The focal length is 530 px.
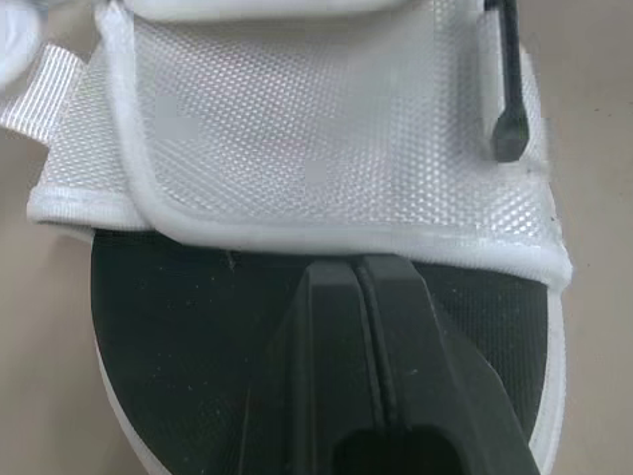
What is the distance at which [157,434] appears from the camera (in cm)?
9.7

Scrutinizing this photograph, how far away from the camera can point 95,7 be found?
130 millimetres

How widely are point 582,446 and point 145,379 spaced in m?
0.081

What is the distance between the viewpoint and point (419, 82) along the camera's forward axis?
108 mm

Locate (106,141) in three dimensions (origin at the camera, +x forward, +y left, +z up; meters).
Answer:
(0.125, 0.050, 0.023)

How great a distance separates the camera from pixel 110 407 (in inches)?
4.07

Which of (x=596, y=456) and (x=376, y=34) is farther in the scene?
(x=376, y=34)

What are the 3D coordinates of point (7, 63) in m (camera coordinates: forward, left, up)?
(0.116, 0.069, 0.039)

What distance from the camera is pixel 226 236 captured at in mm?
105

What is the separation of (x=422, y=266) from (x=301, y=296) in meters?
0.029

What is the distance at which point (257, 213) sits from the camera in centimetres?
10.5

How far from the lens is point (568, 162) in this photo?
0.373ft

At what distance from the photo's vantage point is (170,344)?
10.4 centimetres

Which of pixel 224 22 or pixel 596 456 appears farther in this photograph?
pixel 224 22

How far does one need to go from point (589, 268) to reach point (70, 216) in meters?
0.111

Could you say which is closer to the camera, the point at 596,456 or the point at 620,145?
the point at 596,456

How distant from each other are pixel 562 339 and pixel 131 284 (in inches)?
3.43
